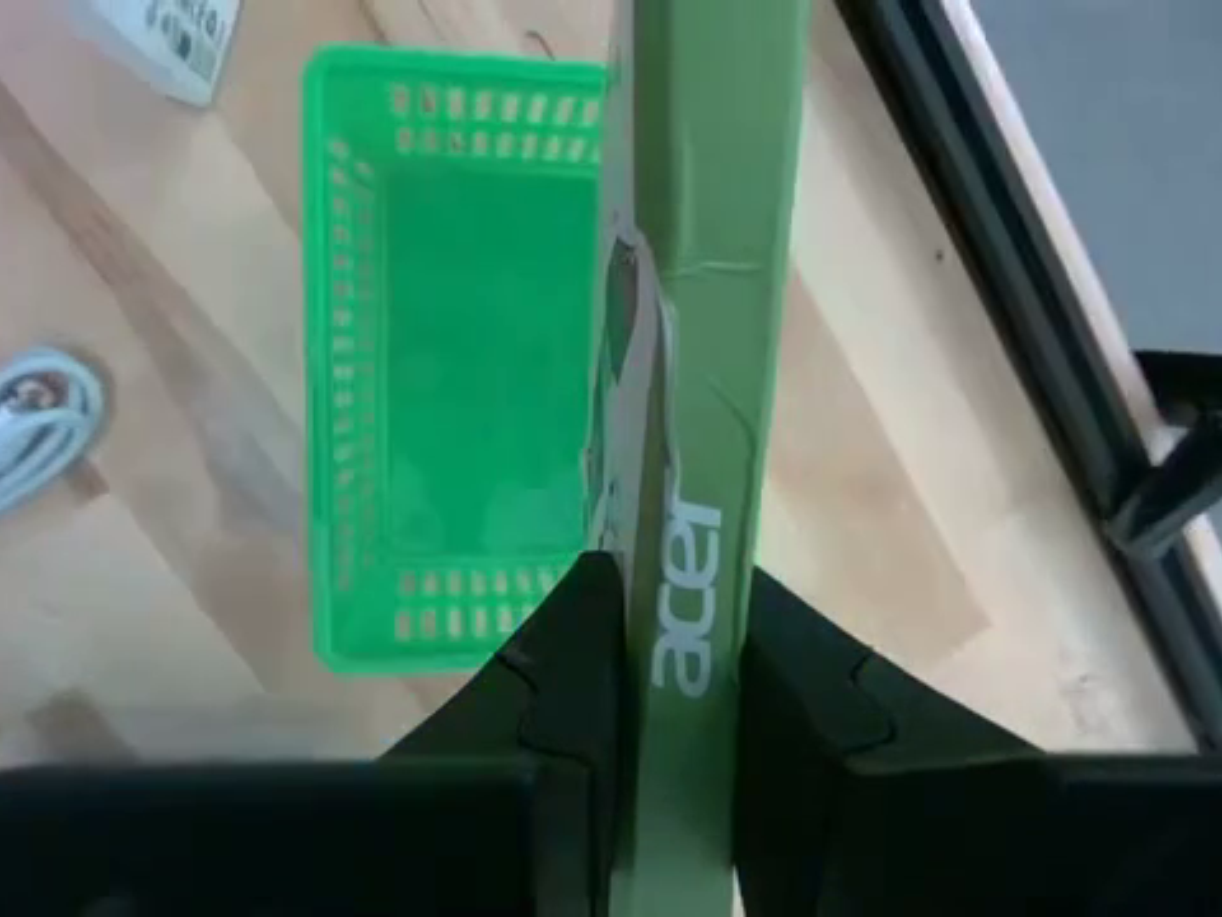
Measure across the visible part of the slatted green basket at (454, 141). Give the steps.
True span: about 14.8 cm
Opposite edges: (431, 670), (455, 54)
Apparent span = sqrt((455 - 431)^2 + (670 - 54)^2) = 616 px
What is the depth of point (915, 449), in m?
0.289
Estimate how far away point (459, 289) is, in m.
0.256
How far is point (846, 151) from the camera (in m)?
0.271
